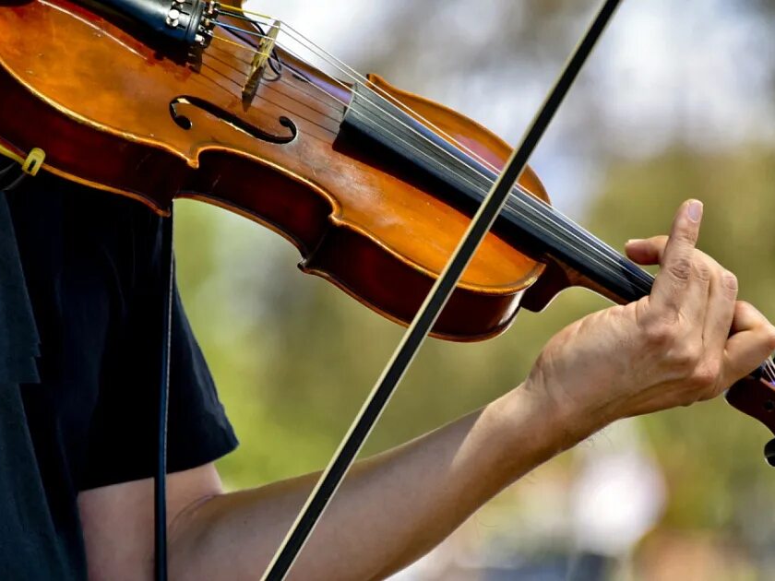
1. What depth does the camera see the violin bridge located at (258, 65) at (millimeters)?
984 mm
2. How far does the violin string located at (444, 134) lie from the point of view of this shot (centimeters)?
103.4 cm
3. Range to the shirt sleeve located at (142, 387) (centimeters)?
97.0 cm
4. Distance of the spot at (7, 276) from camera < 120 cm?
yes
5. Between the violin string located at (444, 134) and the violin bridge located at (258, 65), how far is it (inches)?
4.2 in
